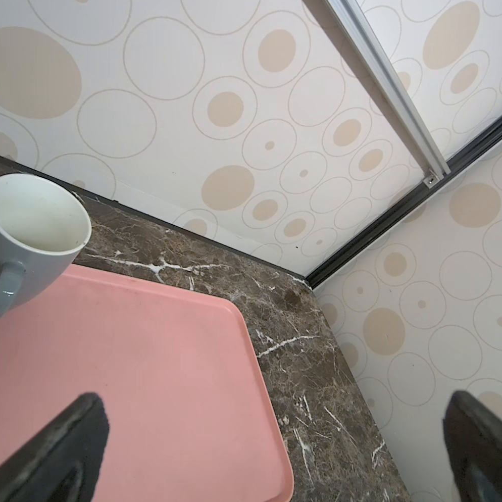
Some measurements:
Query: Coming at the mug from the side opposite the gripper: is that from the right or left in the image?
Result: left
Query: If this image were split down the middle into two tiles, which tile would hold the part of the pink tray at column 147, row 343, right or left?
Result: left
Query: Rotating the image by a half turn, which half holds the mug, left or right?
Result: right
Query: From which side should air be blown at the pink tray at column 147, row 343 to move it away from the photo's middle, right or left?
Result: right
